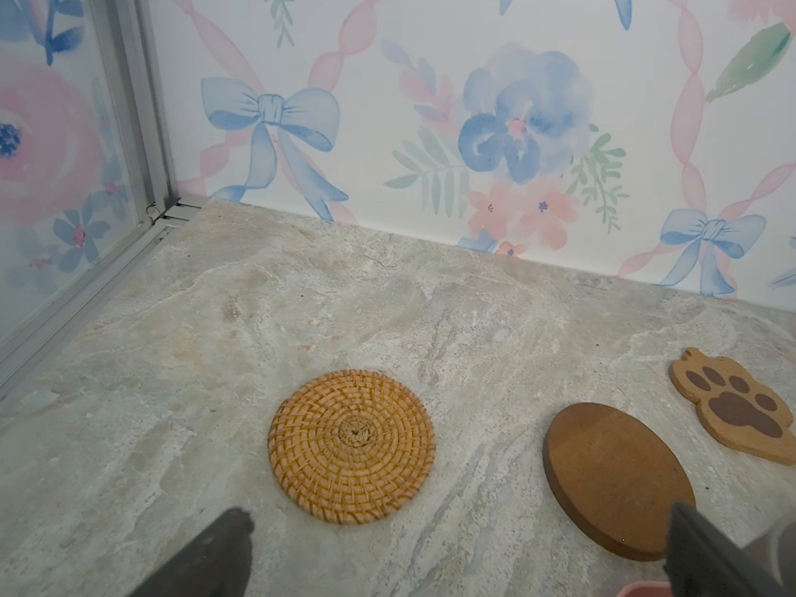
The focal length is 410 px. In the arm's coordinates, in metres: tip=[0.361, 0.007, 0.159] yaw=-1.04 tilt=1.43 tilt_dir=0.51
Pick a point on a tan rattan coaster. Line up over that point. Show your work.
Tan rattan coaster: at (349, 439)
Spot straight below the gripper: below the image
Offset right in the image ≈ -0.037 m
Offset up in the image ≈ 0.123 m
Image right, in the arm's axes = (cos(yaw), sin(yaw)) = (cos(-1.04), sin(-1.04)) = (0.506, -0.862)
Image up, in the arm's axes = (-sin(yaw), cos(yaw)) = (0.862, 0.506)
Move = offset right × image right + offset up × image up = -0.037 × (0.506, -0.862) + 0.123 × (0.862, 0.506) = (0.087, 0.094) m
Goal = tip + move = (0.361, 0.007) + (0.087, 0.094) = (0.448, 0.101) m
Length of the move = √(0.087² + 0.094²) = 0.128 m
Lined up before the move (within 0.02 m)? 0.128 ≥ 0.02, so no
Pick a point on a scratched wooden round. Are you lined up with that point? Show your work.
Scratched wooden round: at (615, 474)
Spot straight below the gripper: below the image
Offset right in the image ≈ 0.149 m
Offset up in the image ≈ 0.120 m
Image right, in the arm's axes = (cos(yaw), sin(yaw)) = (cos(-1.04), sin(-1.04)) = (0.506, -0.862)
Image up, in the arm's axes = (-sin(yaw), cos(yaw)) = (0.862, 0.506)
Move = offset right × image right + offset up × image up = 0.149 × (0.506, -0.862) + 0.120 × (0.862, 0.506) = (0.179, -0.068) m
Goal = tip + move = (0.361, 0.007) + (0.179, -0.068) = (0.540, -0.061) m
Length of the move = √(0.179² + (-0.068)²) = 0.191 m
Lined up (within 0.02 m)? 0.191 ≥ 0.02, so no
